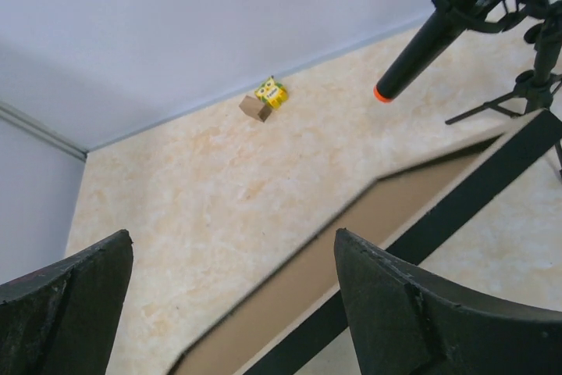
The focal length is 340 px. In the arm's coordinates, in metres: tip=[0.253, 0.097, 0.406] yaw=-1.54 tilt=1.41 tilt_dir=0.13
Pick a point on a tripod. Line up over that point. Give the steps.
Tripod: pixel (546, 35)
Where the gripper would land: (385, 332)
Offset right in the image: about 0.225 m
Offset up in the image: about 0.232 m
Image right, in the arm's axes = (cos(yaw), sin(yaw)) = (cos(-1.54), sin(-1.54)) = (0.031, -1.000)
Image up, in the arm's axes = (-sin(yaw), cos(yaw)) = (1.000, 0.031)
Move = offset right * image right + offset up * image up = 0.225 * (0.031, -1.000) + 0.232 * (1.000, 0.031) = (0.239, -0.218) m
New position = tip + move = (0.253, 0.097) + (0.239, -0.218) = (0.492, -0.121) m
Distance to move = sqrt(0.239^2 + (-0.218)^2) = 0.323 m
Lined up before moving (within 0.02 m)? 0.323 >= 0.02, so no
